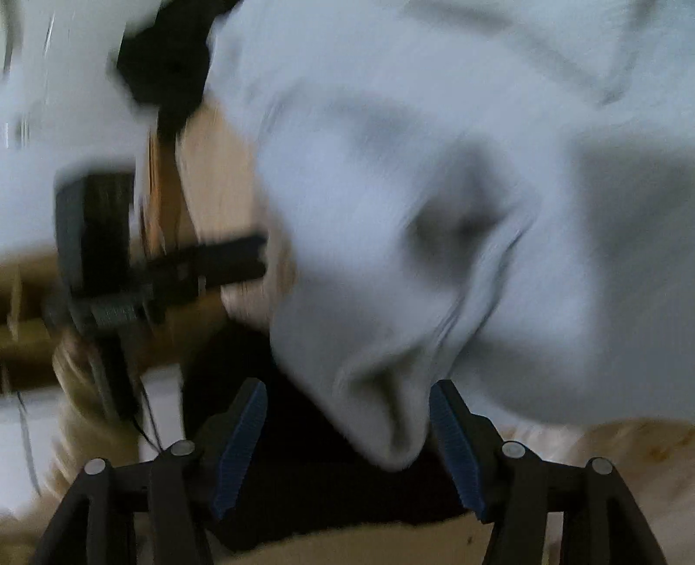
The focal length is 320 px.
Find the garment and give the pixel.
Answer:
(435, 217)

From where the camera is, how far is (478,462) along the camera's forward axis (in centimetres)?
6.2

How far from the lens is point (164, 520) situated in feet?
0.129

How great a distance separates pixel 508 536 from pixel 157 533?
60 millimetres

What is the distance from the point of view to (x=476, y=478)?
0.192ft

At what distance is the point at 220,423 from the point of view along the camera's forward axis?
72 mm

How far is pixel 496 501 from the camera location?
0.167ft

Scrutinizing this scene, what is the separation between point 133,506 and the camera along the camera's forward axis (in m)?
0.046

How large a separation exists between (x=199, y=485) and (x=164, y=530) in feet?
0.047

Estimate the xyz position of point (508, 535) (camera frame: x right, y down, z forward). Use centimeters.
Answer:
(2.7, 4.0, 4.0)

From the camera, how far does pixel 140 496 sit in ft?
0.154

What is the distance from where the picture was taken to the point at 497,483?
0.184 ft

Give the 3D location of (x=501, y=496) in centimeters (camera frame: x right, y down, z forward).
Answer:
(3.0, 3.9, 5.2)
